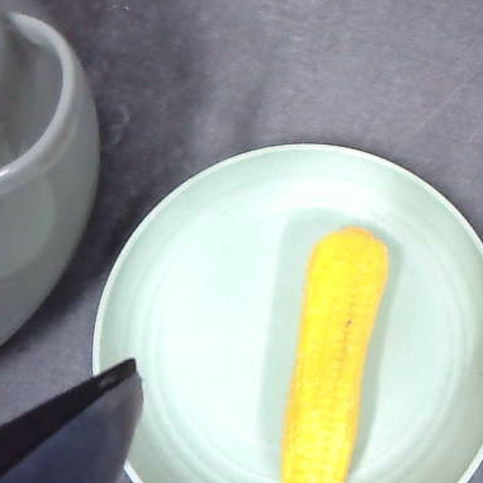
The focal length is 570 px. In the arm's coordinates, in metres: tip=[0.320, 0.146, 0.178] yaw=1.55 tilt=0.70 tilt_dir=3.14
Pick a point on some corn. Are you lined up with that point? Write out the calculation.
Corn: pixel (336, 367)
Going straight down, the gripper lands at: (322, 413)
Offset right in the image ≈ 0.007 m
Offset up in the image ≈ 0.020 m
Image right, in the arm's axes = (cos(yaw), sin(yaw)) = (cos(1.55), sin(1.55)) = (0.021, 1.000)
Image up, in the arm's axes = (-sin(yaw), cos(yaw)) = (-1.000, 0.021)
Move = offset right · image right + offset up · image up = 0.007 · (0.021, 1.000) + 0.020 · (-1.000, 0.021) = (-0.020, 0.007) m
Target = tip + move = (0.320, 0.146) + (-0.020, 0.007) = (0.300, 0.153) m
Distance to move = √((-0.020)² + 0.007²) = 0.021 m
Lined up (within 0.02 m)? 0.021 ≥ 0.02, so no
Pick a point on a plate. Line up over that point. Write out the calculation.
Plate: pixel (199, 279)
Going straight down, the gripper lands at: (322, 413)
Offset right in the image ≈ -0.066 m
Offset up in the image ≈ 0.071 m
Image right, in the arm's axes = (cos(yaw), sin(yaw)) = (cos(1.55), sin(1.55)) = (0.021, 1.000)
Image up, in the arm's axes = (-sin(yaw), cos(yaw)) = (-1.000, 0.021)
Move = offset right · image right + offset up · image up = -0.066 · (0.021, 1.000) + 0.071 · (-1.000, 0.021) = (-0.072, -0.065) m
Target = tip + move = (0.320, 0.146) + (-0.072, -0.065) = (0.248, 0.081) m
Distance to move = √((-0.072)² + (-0.065)²) = 0.097 m
Lined up before the move (within 0.02 m)? 0.097 ≥ 0.02, so no
